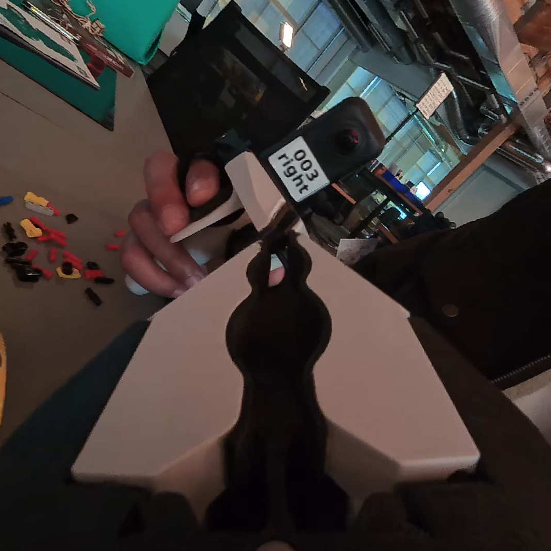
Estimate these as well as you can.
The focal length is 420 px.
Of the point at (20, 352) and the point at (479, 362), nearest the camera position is the point at (20, 352).
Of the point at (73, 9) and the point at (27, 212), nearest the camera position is the point at (27, 212).
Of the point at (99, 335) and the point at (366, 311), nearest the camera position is the point at (366, 311).
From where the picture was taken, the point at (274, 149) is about 0.301 m away.
